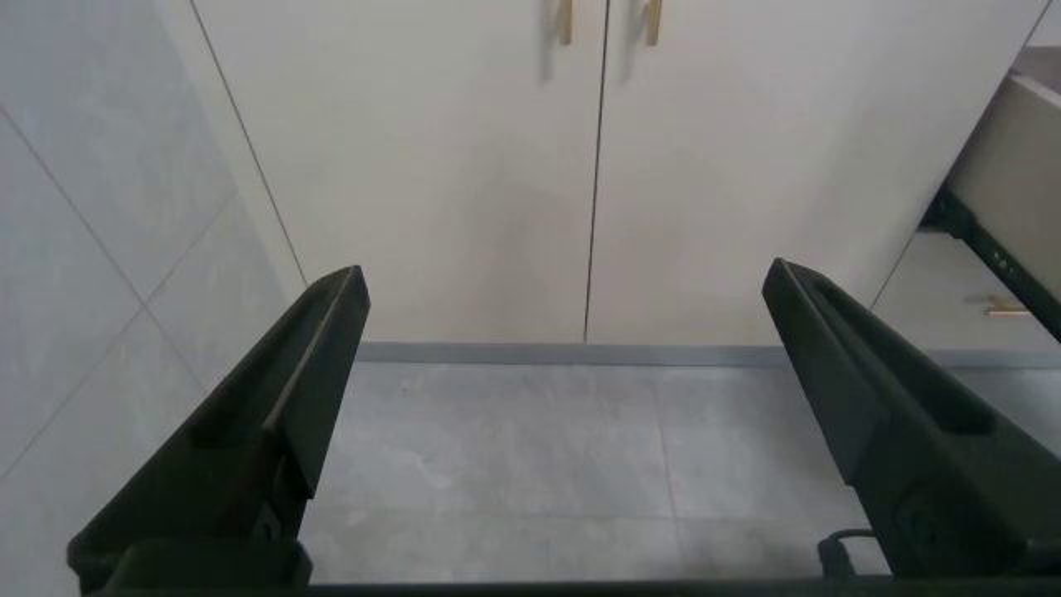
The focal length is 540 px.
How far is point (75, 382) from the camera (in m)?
0.431
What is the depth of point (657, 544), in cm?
76.0
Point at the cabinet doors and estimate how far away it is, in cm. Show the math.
Location: (589, 150)
Edges: (262, 171), (594, 171)
Apparent size = 594 - 262 = 332 px
True size ~ 39.7 cm
Distance = focal length * true size / apparent size = 540 * 39.7 / 332 = 64.6 cm
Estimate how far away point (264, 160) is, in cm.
63.9
